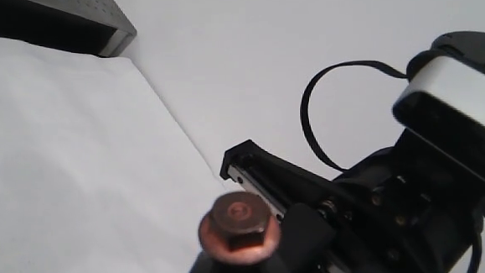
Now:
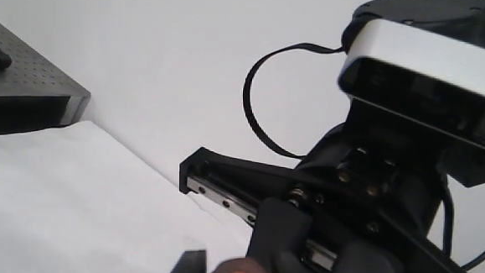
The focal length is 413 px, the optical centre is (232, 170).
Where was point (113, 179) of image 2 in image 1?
[139, 122]
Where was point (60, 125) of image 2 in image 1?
[100, 55]
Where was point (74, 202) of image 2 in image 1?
[98, 132]
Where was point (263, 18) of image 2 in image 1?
[331, 2]
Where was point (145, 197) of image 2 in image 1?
[164, 149]
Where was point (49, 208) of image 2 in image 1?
[74, 131]
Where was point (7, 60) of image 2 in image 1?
out of view
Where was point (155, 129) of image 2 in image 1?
[190, 85]
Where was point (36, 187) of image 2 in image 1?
[66, 108]
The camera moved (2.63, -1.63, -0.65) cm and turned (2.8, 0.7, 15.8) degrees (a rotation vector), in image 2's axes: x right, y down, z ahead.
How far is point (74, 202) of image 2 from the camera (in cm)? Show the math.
In image 1: (98, 132)
Lens distortion: small
With the camera's turn undone = (98, 132) rotated by (-2.8, -0.7, -15.8) degrees = (90, 191)
Parallax in x = 90 - 74 = 16 px
Pixels from centre = 90 - 232 = -142 px
Depth = (focal length * move right - pixels from centre * move ahead) / parallax = (413 * 2.63 - (-142) * (-0.65)) / 16 = (1086.19 - 92.3) / 16 = 993.89 / 16 = 62.1 cm
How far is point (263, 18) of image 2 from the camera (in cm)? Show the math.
In image 1: (331, 2)
Lens distortion: small
With the camera's turn undone = (331, 2) rotated by (-2.8, -0.7, -15.8) degrees = (278, 6)
Parallax in x = 278 - 263 = 15 px
Pixels from centre = 278 - 232 = 46 px
Depth = (focal length * move right - pixels from centre * move ahead) / parallax = (413 * 2.63 - 46 * (-0.65)) / 15 = (1086.19 - (-29.9)) / 15 = 1116.09 / 15 = 74.4 cm
